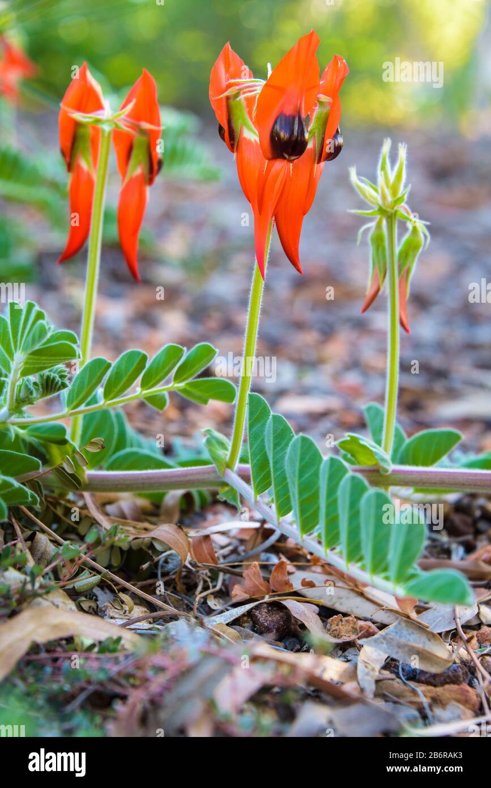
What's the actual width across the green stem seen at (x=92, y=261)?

Around 0.2in.

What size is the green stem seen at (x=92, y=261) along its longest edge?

Around 4.8in.

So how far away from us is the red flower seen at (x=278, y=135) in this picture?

Around 14.8in.

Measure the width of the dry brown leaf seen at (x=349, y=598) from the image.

Around 0.4in.

